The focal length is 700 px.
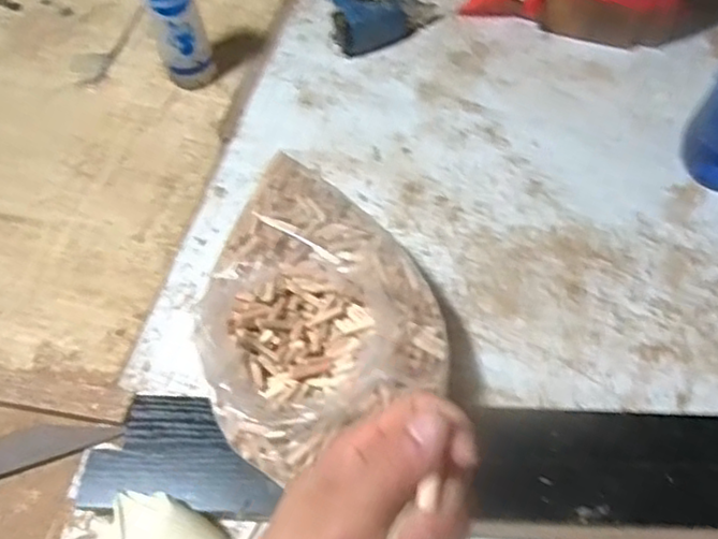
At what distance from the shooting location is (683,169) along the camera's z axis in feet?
2.64

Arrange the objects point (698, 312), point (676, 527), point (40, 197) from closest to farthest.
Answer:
point (676, 527)
point (698, 312)
point (40, 197)

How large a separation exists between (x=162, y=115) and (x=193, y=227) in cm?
17.8

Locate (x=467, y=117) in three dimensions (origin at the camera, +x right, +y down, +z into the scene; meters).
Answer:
(0.138, -0.188, 0.876)

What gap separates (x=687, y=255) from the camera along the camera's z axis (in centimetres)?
74.9

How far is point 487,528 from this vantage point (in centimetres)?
61.2

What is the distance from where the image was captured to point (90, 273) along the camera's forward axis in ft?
2.62

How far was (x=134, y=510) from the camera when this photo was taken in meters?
0.57

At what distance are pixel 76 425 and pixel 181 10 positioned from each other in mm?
463

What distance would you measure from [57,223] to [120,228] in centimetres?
7.1

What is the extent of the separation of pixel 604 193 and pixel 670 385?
0.25m

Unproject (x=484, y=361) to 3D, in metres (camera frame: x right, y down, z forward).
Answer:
(0.130, 0.095, 0.703)

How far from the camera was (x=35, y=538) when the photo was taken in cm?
63.5

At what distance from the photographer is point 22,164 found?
2.872ft

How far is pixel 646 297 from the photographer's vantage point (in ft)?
2.35

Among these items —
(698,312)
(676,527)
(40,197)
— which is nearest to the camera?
(676,527)

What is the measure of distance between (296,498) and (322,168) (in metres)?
0.58

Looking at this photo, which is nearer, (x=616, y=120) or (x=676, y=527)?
(x=676, y=527)

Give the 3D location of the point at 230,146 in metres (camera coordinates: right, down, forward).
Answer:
(-0.151, -0.145, 0.874)

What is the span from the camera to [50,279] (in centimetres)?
79.8

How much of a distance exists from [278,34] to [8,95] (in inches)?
13.42

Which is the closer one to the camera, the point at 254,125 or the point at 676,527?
the point at 676,527
